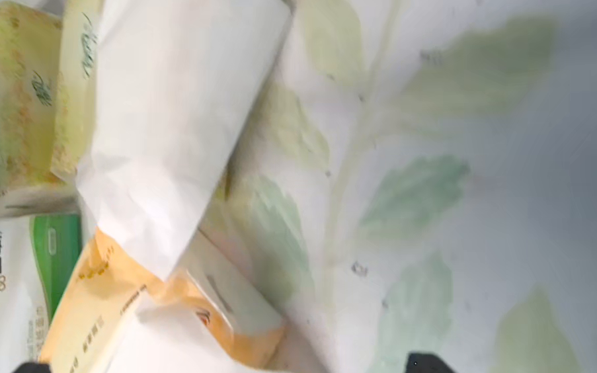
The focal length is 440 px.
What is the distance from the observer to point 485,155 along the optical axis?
163 millimetres

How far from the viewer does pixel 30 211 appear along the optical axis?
0.28m

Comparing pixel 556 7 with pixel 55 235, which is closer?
pixel 556 7

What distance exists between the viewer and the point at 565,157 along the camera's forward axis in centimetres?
15.2

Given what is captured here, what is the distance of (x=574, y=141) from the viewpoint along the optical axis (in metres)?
0.15

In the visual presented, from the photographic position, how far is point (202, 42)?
17.6 cm

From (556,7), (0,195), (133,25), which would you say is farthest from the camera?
(0,195)

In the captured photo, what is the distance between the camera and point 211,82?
0.18m

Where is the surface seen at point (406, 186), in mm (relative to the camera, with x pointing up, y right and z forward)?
(1, 38, 176)

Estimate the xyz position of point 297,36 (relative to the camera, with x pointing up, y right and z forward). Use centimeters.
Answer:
(6.3, -0.1, 19.8)

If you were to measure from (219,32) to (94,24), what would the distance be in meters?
0.07

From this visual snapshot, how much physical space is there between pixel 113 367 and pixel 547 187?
170 mm

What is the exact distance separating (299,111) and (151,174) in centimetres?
6.9

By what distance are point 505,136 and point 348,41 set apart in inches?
2.59

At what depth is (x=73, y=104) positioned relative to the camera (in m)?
0.21

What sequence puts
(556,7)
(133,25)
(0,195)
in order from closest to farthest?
(556,7) < (133,25) < (0,195)

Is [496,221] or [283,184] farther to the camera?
[283,184]

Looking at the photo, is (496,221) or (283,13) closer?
(496,221)

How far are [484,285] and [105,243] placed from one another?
0.16m

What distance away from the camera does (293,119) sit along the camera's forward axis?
199 mm

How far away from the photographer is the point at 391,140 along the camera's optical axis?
178mm

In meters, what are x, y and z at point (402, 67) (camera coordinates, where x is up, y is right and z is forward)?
(0.043, 0.038, 0.175)

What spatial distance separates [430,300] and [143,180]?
0.373 feet
